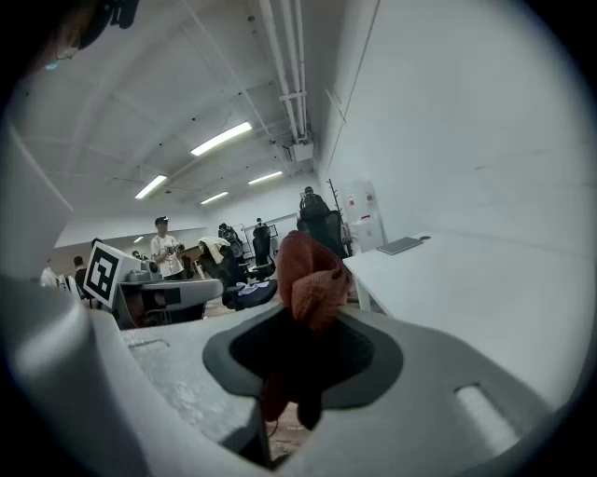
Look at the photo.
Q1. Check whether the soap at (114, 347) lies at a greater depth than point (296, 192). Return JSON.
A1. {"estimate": null}

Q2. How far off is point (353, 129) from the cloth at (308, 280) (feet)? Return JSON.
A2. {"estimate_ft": 6.3}

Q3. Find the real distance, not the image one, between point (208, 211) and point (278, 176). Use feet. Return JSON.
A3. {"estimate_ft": 10.0}

